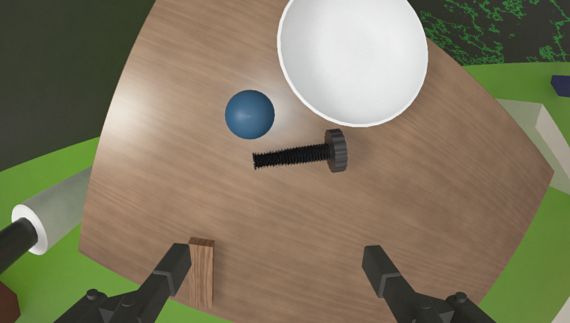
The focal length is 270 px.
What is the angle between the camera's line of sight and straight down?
around 15 deg
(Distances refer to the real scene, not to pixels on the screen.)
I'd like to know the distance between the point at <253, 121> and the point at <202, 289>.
around 24 cm
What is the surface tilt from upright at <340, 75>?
around 90 deg
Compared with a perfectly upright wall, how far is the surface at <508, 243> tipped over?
around 90 deg
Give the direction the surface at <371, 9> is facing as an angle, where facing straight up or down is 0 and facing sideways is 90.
around 39 deg
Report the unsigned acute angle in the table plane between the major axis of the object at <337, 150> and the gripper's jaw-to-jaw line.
around 8 deg
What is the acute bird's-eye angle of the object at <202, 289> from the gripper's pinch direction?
around 83 deg
